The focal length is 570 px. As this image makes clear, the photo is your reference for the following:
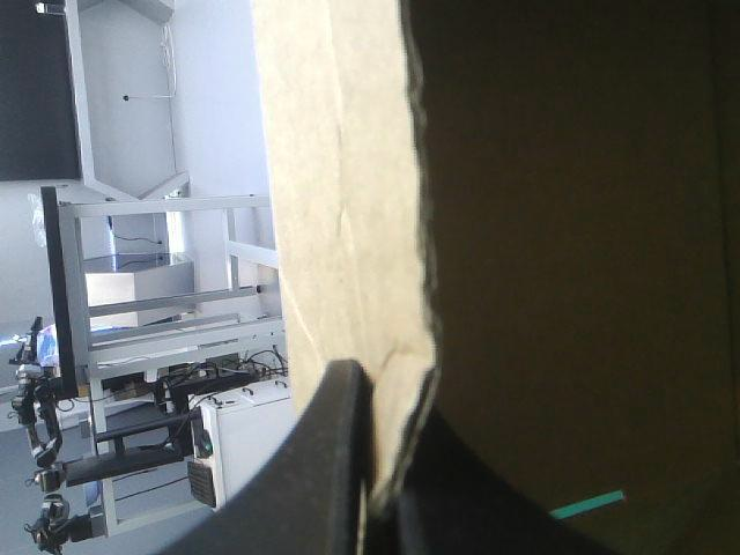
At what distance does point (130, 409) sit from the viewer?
3266 mm

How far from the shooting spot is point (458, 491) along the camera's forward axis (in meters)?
0.071

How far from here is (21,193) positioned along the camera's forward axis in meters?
4.145

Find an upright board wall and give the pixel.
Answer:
(337,174)

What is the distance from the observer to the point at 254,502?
0.228 feet

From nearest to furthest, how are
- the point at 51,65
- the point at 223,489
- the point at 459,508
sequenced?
the point at 459,508 < the point at 223,489 < the point at 51,65

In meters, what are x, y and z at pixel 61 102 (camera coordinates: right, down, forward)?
(-2.393, -1.156, 4.550)

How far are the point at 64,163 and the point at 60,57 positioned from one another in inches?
32.73

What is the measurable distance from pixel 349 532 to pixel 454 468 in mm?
18

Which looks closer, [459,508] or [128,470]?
[459,508]

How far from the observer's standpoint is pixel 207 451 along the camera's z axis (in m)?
2.920

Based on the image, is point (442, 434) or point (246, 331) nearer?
point (442, 434)

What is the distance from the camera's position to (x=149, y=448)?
9.971ft

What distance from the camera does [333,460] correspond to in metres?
0.079

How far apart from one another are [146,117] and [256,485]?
524.6 centimetres

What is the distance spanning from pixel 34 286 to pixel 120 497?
1629 millimetres

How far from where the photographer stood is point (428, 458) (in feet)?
0.259

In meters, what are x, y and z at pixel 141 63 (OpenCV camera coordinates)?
(-1.876, -1.557, 4.826)
